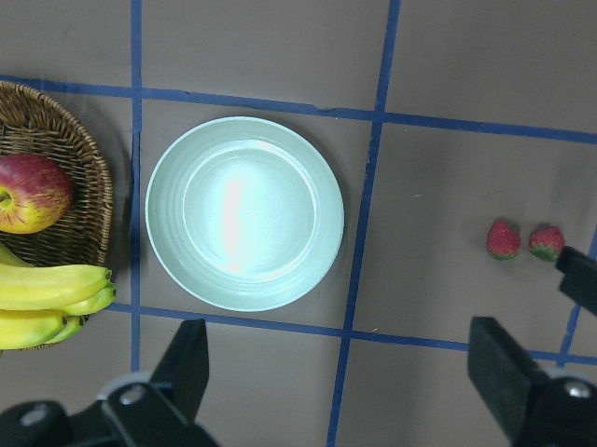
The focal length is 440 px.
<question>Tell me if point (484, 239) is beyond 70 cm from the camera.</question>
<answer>No</answer>
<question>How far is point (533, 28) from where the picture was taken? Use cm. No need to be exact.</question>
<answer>40</answer>
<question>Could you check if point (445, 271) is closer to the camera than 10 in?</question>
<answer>No</answer>
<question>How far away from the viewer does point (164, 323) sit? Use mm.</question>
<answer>495</answer>
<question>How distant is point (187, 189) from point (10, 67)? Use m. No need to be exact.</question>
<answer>0.21</answer>
